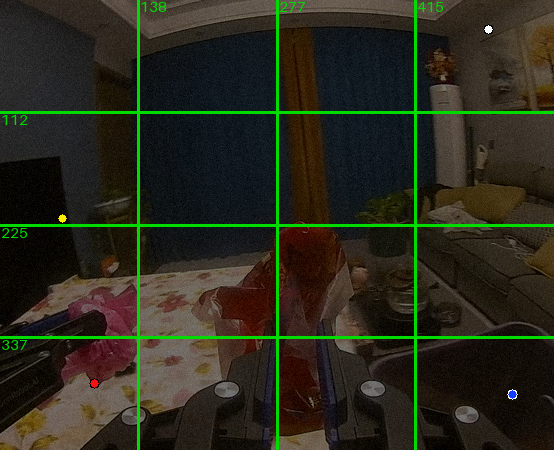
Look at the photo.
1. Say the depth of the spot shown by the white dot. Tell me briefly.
I'd estimate 2.0 metres.
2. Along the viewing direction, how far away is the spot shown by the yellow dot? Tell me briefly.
It's roughly 1.6 metres from the lens.
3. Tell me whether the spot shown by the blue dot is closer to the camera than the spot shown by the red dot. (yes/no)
no
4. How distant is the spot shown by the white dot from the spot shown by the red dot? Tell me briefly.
Around 3.5 metres.
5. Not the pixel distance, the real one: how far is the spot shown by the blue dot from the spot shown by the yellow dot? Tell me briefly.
I get 2.1 metres.
